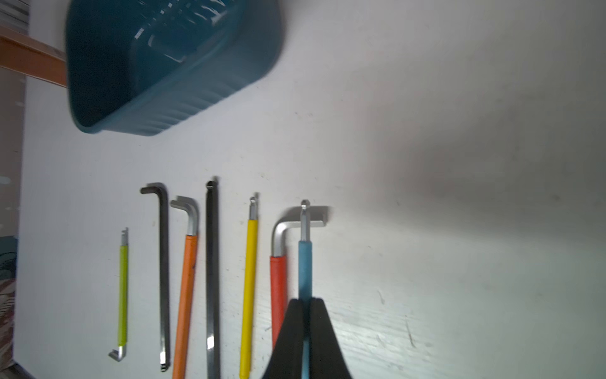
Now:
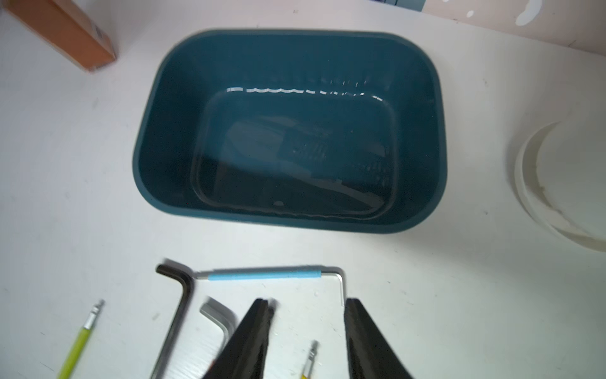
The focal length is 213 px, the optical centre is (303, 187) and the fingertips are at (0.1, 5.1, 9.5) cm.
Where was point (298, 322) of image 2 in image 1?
[235, 184]
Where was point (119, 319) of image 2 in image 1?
[137, 234]
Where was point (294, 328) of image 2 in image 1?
[234, 190]
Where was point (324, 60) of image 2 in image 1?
out of view
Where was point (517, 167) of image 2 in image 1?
out of view
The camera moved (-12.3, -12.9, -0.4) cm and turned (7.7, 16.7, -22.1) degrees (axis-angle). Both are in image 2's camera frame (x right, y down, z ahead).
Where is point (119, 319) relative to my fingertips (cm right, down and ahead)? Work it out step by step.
Same point in image 1: (137, 234)
Lens distortion: small
With the camera's turn undone = (137, 234) rotated by (-7.7, -16.7, 22.1) degrees = (-18, 179)
Shift in y = 179 - 319 = -140 px
Pixels from centre = 179 - 187 = -8 px
Depth = (focal length * move down - pixels from centre * move ahead) / shift = (213 * (-12.9) - (-8) * (-0.4)) / (-140) = (-2747.7 - 3.2) / (-140) = -2750.9 / (-140) = 19.6 cm
Right of the camera: about -17.0 cm
Down from the camera: about 11.3 cm
From the fingertips = (right, down, depth) - fingertips = (-17.0, 11.3, 19.6) - (0.1, 5.1, 9.5) = (-17.1, 6.2, 10.1) cm
Between the fingers? no
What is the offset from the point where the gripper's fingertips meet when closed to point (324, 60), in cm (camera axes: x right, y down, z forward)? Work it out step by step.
Same point in image 1: out of view, so can't triangulate
Depth by eye: about 22.3 cm
Right of the camera: about 2.3 cm
Down from the camera: about -12.4 cm
From the fingertips = (right, down, depth) - fingertips = (2.3, -12.4, 22.3) - (0.1, 5.1, 9.5) = (2.2, -17.5, 12.8) cm
Between the fingers? no
